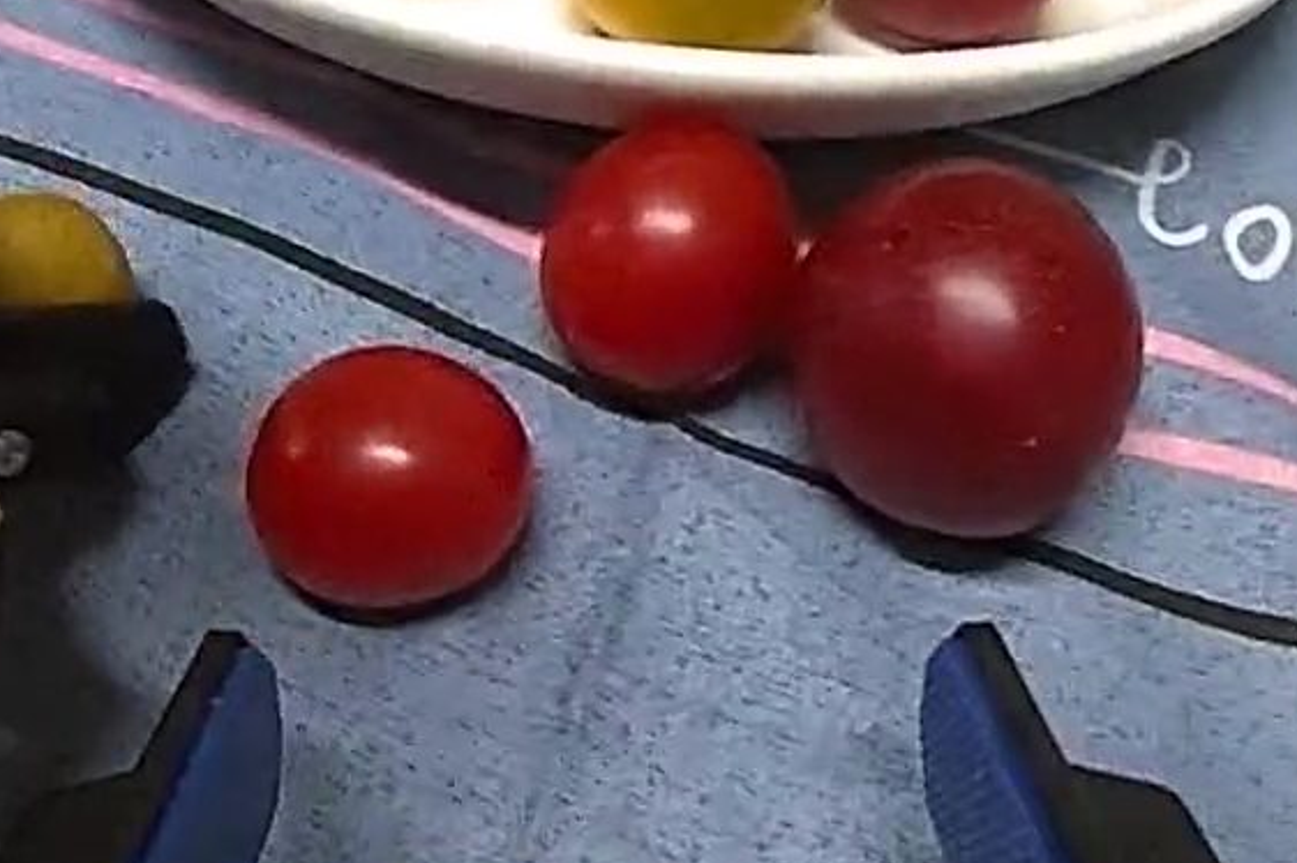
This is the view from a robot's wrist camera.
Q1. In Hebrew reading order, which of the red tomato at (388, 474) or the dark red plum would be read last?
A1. The red tomato.

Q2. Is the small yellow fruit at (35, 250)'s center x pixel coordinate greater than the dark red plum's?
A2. No.

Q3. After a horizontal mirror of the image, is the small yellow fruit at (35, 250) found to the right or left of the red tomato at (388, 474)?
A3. Right.

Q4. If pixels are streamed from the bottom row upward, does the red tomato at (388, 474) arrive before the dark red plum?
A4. Yes.

